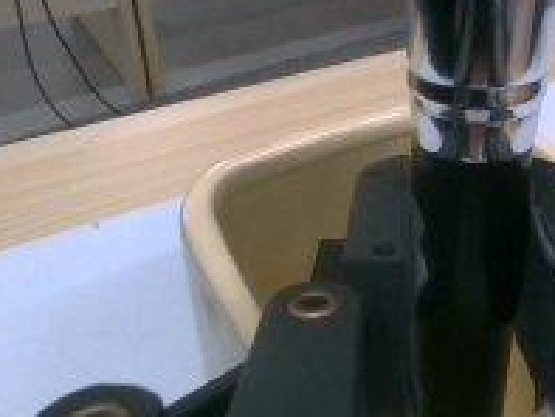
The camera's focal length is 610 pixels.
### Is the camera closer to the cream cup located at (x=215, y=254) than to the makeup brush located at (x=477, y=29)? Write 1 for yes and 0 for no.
0

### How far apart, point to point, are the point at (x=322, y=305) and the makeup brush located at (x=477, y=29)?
0.037 m

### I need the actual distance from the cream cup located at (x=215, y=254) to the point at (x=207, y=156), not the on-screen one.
0.228 m

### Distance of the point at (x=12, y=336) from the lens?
0.234 m

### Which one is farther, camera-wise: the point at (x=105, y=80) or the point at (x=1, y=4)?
the point at (x=105, y=80)

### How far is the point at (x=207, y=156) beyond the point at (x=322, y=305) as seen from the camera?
0.259 m

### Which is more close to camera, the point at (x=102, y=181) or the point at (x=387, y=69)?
the point at (x=102, y=181)

